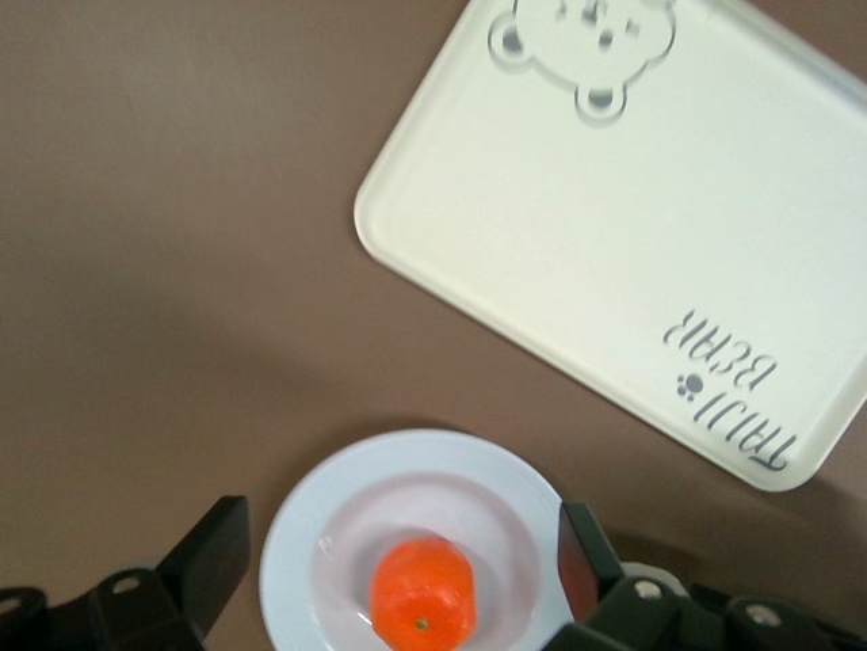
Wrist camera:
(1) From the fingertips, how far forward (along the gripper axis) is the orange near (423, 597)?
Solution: It's 15.9 cm.
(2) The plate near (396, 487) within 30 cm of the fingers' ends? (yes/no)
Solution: Yes.
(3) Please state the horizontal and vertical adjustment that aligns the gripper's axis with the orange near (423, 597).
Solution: The move is 0.1 cm to the right and 12.2 cm down.
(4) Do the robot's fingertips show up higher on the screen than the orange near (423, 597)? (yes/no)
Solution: Yes.
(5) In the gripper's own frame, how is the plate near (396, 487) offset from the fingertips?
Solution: The fingertips will meet the plate near (396, 487) after a gripper-frame move of 1.9 cm to the left, 6.4 cm down and 19.7 cm forward.
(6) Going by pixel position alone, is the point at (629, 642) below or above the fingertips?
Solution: The point at (629, 642) appears below the fingertips in the frame.
